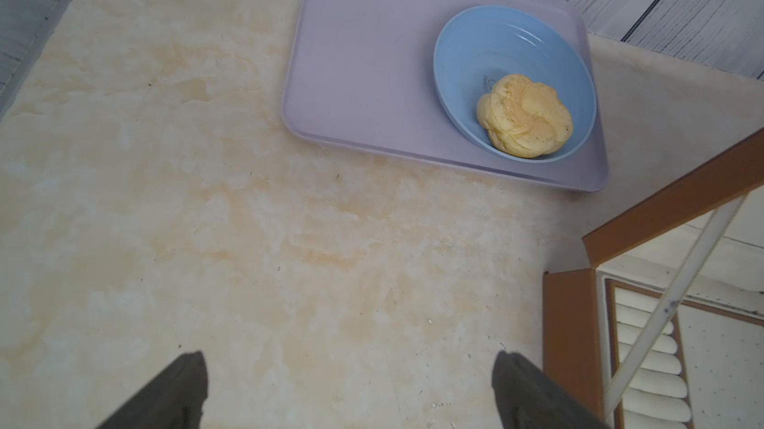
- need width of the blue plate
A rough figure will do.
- 19 centimetres
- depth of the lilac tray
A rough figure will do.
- 34 centimetres
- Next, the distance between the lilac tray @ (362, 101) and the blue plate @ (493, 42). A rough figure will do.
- 19 centimetres
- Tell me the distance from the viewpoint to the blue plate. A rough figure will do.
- 38 centimetres
